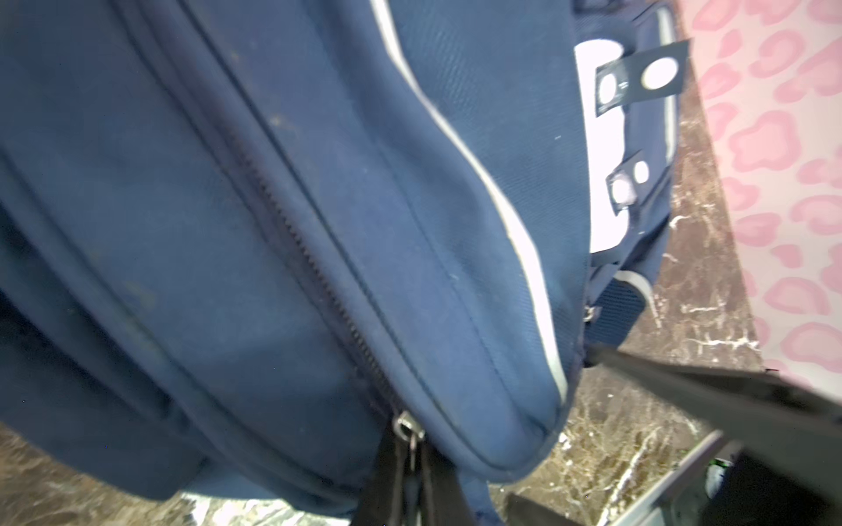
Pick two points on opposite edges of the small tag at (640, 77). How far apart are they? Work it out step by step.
Real size ≈ 5.3 cm
Edge pixels: (594, 90), (685, 65)
Size in pixels = √((685 − 594)² + (90 − 65)²) = 94 px
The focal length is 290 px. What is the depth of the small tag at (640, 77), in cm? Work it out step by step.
Depth = focal length × real size / size in pixels = 290 × 5.3 / 94 = 16.4 cm
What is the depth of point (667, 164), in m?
0.17
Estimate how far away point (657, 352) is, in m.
0.33
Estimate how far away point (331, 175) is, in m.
0.06
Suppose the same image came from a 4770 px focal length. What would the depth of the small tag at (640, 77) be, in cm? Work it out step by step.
Depth = focal length × real size / size in pixels = 4770 × 5.3 / 94 = 268.9 cm
